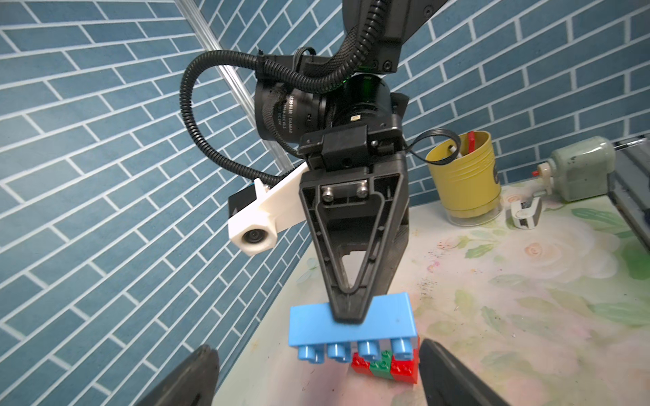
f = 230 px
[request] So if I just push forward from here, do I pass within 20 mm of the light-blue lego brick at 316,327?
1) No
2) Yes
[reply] 2
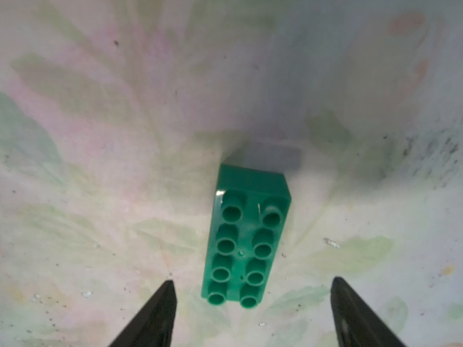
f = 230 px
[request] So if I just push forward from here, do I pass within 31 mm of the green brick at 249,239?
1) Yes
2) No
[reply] 1
